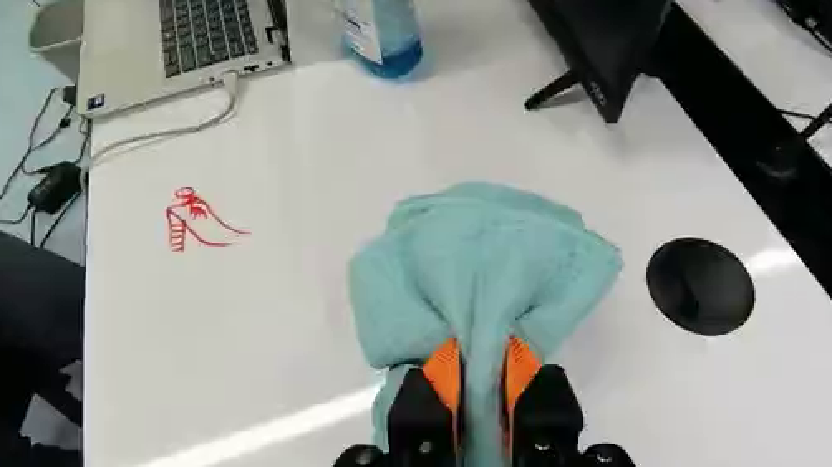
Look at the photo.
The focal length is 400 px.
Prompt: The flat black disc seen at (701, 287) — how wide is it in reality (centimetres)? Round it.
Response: 9 centimetres

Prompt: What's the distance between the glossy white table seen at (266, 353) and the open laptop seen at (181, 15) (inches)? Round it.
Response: 18 inches

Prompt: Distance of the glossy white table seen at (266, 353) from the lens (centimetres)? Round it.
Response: 32 centimetres

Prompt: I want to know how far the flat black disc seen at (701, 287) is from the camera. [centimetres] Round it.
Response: 34 centimetres

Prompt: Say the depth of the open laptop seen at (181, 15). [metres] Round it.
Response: 0.46 metres

